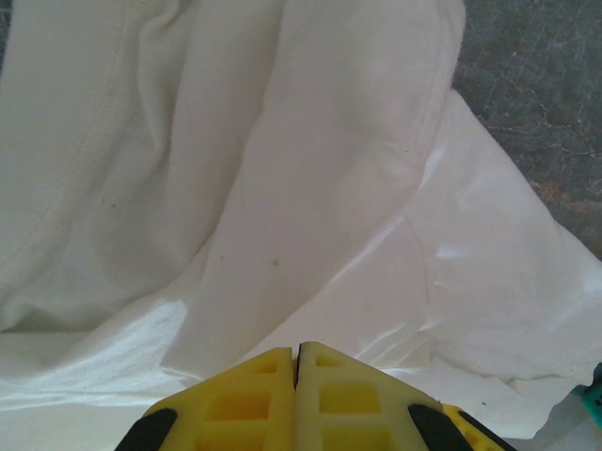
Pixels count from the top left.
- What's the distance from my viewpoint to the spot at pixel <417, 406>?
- approximately 6.2cm
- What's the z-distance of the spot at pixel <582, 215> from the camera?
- approximately 25.6cm
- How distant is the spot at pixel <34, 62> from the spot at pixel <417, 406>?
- approximately 12.0cm
